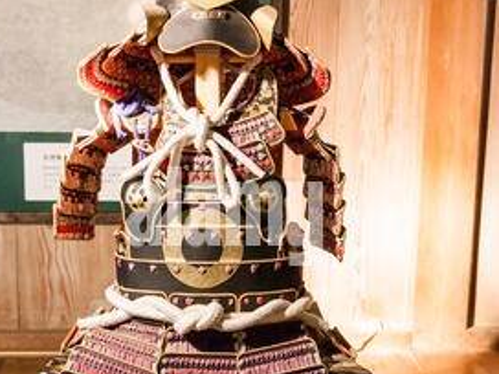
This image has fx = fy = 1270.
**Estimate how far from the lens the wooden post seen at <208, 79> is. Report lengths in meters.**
approximately 2.35 meters

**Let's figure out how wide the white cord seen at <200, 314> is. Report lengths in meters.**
approximately 0.05 meters

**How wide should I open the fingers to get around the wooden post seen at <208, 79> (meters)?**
approximately 0.05 meters

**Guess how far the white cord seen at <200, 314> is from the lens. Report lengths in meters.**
approximately 2.25 meters

